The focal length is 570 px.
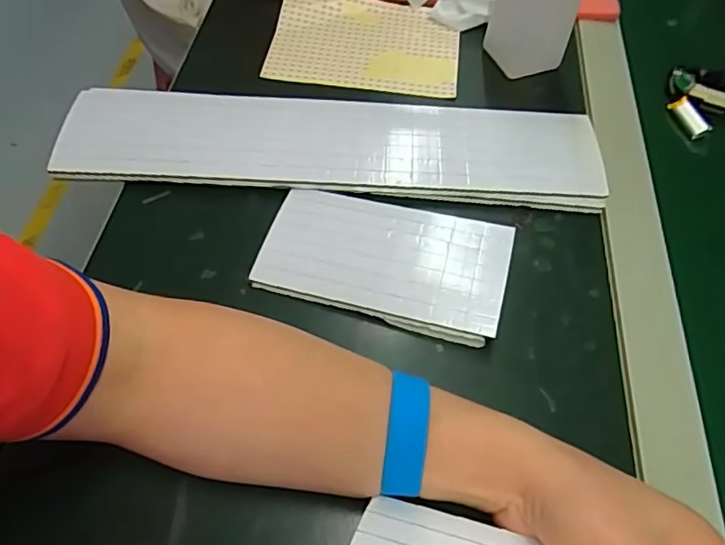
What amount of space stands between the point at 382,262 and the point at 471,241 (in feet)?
0.21

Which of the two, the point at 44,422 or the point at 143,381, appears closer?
the point at 44,422

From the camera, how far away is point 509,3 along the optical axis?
491 millimetres

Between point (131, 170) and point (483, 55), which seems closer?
point (131, 170)

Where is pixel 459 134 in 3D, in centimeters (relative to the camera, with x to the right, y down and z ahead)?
(7.6, -10.8, 44.9)

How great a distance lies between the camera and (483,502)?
277mm

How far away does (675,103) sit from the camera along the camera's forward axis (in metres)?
0.50

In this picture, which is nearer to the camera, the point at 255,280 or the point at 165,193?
the point at 255,280

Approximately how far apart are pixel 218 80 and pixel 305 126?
0.11m

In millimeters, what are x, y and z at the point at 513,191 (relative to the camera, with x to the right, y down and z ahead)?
(111, -60, 424)

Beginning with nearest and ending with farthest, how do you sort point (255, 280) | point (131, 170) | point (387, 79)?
point (255, 280) → point (131, 170) → point (387, 79)

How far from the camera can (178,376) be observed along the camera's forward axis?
275 millimetres

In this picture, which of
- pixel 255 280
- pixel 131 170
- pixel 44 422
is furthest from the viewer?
pixel 131 170

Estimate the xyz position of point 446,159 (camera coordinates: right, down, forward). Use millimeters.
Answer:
(63, -86, 435)

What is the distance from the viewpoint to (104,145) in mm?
428

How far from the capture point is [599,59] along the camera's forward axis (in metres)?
0.62

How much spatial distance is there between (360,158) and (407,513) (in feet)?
0.82

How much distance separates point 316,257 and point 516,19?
285 millimetres

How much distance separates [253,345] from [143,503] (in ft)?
0.36

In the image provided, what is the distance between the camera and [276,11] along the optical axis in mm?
549

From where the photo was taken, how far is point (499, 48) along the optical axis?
51.2 cm

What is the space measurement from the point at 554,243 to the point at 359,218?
0.14 meters

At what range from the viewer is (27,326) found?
213mm
